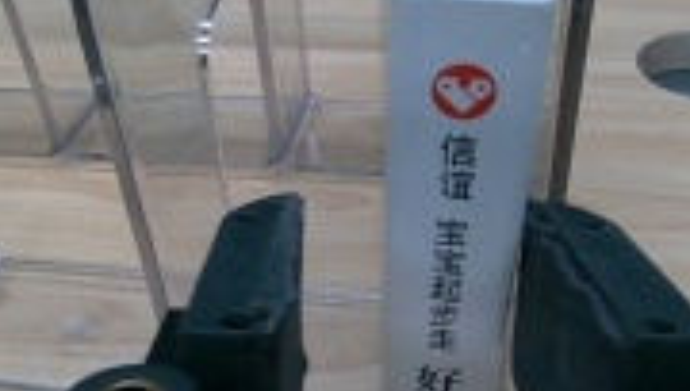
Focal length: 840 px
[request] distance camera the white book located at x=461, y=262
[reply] 95 mm
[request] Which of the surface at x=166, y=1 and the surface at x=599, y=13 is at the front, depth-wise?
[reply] The surface at x=166, y=1
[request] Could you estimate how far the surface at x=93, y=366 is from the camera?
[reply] 219 mm
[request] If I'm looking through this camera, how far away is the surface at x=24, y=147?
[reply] 303 mm
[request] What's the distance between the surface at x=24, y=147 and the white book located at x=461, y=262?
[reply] 246 mm
